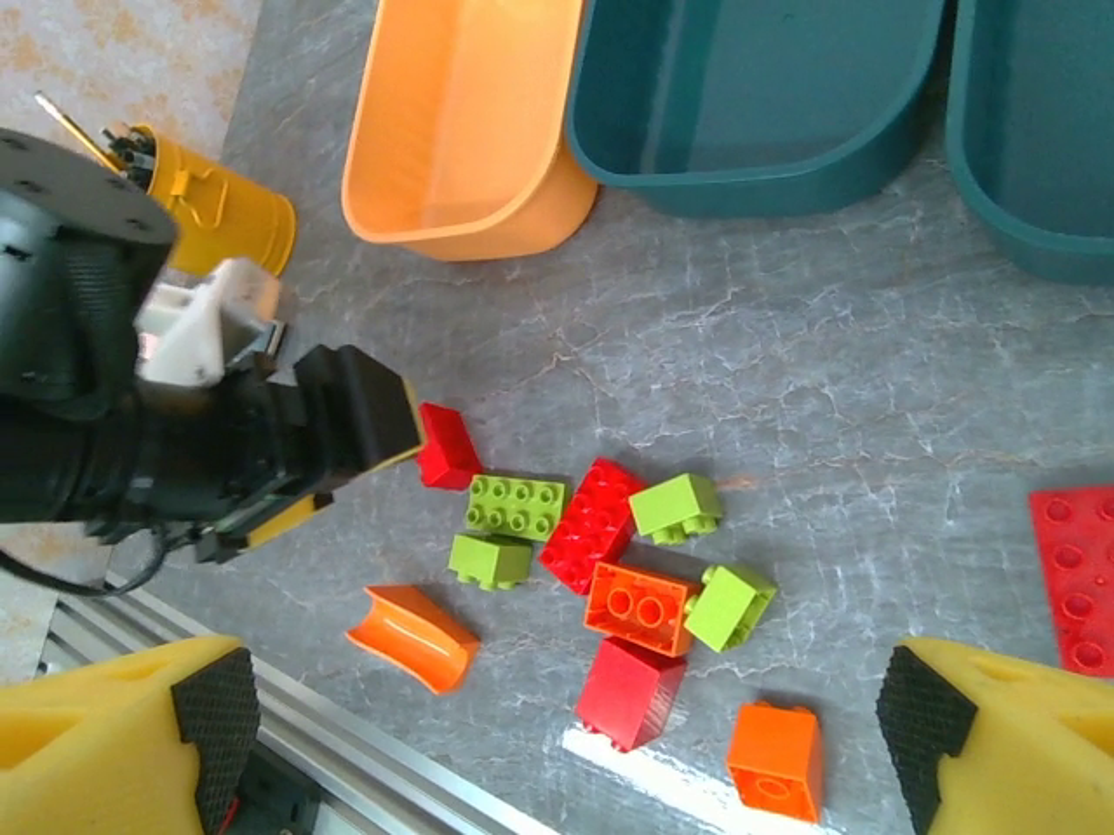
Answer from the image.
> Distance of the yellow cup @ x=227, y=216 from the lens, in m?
0.504 m from the camera.
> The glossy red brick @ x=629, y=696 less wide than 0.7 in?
no
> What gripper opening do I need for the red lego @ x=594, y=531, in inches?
My estimate is 1.3 in.
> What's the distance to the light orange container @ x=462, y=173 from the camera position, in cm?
Roughly 45.9 cm from the viewpoint.
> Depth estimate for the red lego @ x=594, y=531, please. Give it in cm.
It's roughly 33.8 cm from the lens.
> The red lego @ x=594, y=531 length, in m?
I'd say 0.064 m.
